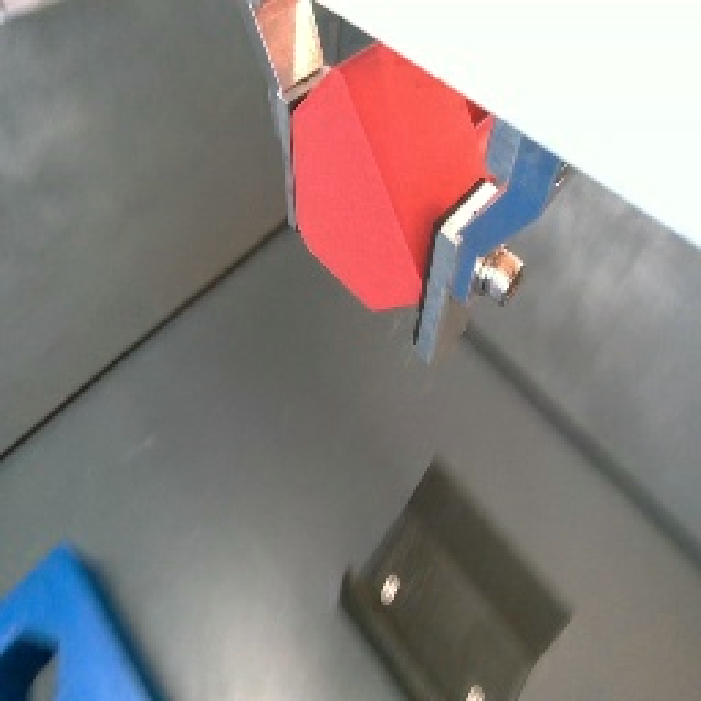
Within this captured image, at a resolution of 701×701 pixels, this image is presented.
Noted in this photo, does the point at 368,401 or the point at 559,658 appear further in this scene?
the point at 368,401

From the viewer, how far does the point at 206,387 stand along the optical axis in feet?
1.26

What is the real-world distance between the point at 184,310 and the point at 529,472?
338 millimetres

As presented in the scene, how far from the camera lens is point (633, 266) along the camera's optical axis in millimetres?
356

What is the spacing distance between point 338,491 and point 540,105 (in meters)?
0.31

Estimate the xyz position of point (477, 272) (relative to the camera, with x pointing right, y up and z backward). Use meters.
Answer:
(0.035, 0.015, -0.109)

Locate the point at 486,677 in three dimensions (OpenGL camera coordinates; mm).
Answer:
(99, -168, -294)

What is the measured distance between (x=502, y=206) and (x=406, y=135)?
0.130ft

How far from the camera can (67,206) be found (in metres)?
0.35

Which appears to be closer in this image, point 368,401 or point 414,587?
point 414,587

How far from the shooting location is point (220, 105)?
16.36 inches

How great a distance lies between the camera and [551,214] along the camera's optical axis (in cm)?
38.4

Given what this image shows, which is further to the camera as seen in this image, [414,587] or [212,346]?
[212,346]

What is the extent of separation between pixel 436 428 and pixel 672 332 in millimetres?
198

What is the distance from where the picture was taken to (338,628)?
1.013 feet

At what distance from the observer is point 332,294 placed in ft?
1.44

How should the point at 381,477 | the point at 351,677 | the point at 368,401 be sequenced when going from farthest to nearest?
the point at 368,401
the point at 381,477
the point at 351,677

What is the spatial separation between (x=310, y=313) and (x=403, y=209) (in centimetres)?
30.8

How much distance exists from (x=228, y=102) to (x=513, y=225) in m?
0.39

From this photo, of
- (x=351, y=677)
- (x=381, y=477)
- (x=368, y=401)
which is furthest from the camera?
(x=368, y=401)

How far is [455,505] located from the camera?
1.051 feet

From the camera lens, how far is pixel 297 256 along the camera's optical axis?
18.06 inches

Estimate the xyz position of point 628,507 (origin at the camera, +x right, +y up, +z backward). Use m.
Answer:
(0.242, -0.098, -0.359)
